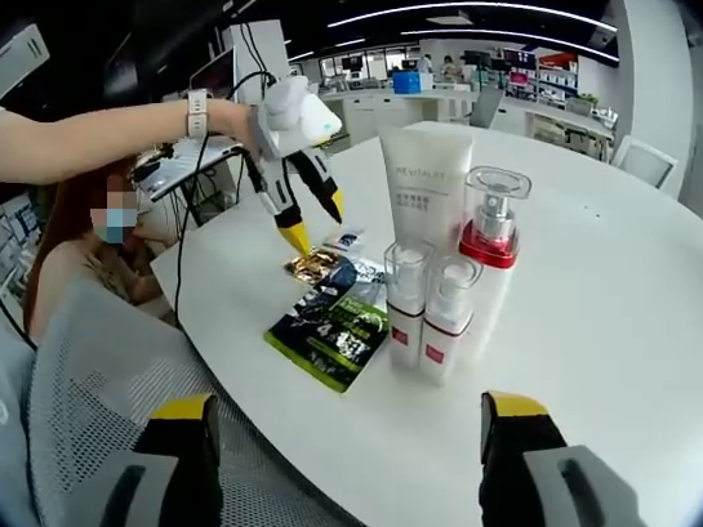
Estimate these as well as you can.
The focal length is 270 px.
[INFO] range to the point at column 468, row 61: 11.9 ft
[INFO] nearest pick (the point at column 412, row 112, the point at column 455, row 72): The point at column 412, row 112
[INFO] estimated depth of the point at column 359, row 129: 9.2 ft
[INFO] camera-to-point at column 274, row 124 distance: 0.7 ft
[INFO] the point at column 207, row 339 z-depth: 0.9 ft
